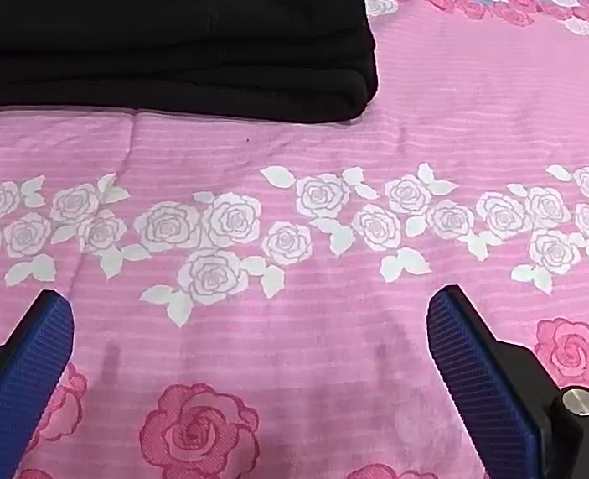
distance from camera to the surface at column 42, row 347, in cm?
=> It's about 9.9cm away.
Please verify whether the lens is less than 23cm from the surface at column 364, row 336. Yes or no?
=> Yes.
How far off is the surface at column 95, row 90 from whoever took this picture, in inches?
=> Looks like 9.7in.
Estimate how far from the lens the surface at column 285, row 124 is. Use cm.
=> Roughly 25.4cm.
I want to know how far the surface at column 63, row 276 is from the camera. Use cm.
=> I'd estimate 18.6cm.
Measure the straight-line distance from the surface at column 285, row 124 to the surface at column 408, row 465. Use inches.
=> Straight line: 6.7in.
